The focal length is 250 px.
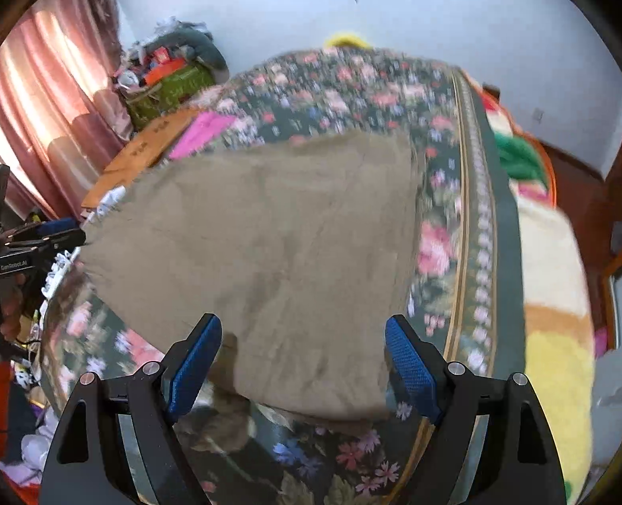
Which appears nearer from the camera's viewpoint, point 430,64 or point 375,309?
point 375,309

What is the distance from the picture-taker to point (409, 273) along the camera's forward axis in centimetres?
17.8

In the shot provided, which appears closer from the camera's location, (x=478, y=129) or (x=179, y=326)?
(x=179, y=326)

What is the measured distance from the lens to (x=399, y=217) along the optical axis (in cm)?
20.6

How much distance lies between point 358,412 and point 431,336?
0.071 m

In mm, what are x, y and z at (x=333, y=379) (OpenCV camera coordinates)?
(12, 66, 116)

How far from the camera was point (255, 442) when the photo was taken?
0.095m

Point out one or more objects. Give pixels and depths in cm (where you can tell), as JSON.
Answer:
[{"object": "striped blanket", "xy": [556, 295]}, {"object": "pants", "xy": [278, 251], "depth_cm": 17.1}]

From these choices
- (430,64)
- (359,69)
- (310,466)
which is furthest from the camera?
(359,69)

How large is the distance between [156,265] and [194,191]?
3.41 inches

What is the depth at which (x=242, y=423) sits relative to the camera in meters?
0.101

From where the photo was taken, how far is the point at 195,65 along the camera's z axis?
1202 millimetres

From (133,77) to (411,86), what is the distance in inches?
76.06

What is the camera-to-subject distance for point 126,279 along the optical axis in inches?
5.85

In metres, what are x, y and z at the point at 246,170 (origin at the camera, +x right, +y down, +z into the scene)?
(-0.064, -0.082, 0.231)

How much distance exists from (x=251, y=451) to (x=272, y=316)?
79 mm

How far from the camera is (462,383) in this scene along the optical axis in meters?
0.061

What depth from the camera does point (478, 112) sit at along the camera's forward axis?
1.053ft
